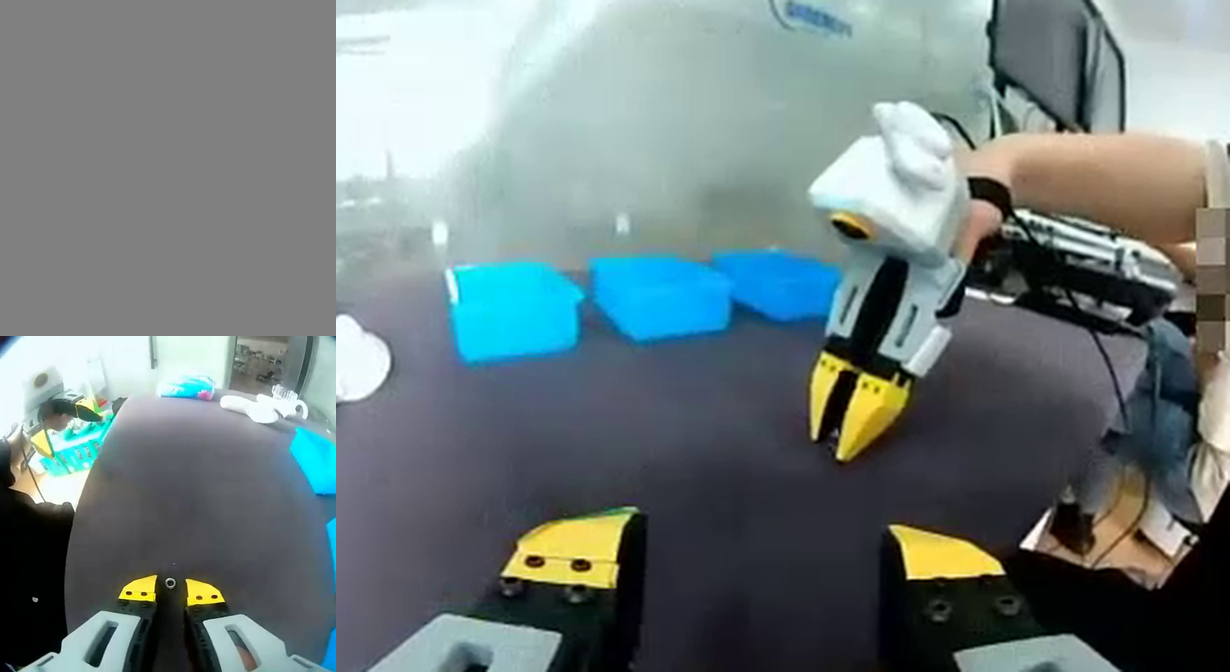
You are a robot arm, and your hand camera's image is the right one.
What depth would a depth sensor at the camera report for point (810, 247)?
About 105.1cm.
Compute the depth of point (932, 333) in camera coordinates.
About 26.0cm.
the depth at point (402, 586)?
About 13.2cm.
Is point (669, 447) more in the foreground than point (1123, 53)?
Yes.
Which would the camera see as farther away: point (801, 262) or point (572, 444)?
Point (801, 262).
Could you tell me how far apart point (402, 586) and point (669, 447) really are?
About 17.8cm.
Point (801, 262) from point (932, 333), distance?
About 41.7cm.
